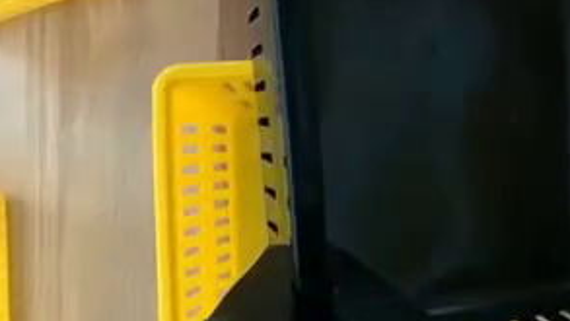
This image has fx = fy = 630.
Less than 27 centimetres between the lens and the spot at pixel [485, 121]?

Yep.

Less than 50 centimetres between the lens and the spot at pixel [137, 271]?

Yep.

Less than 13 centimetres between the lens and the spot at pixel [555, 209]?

Nope.

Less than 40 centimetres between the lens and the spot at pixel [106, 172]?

Yep.

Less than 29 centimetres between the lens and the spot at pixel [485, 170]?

Yep.

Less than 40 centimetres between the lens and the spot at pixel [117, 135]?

Yep.

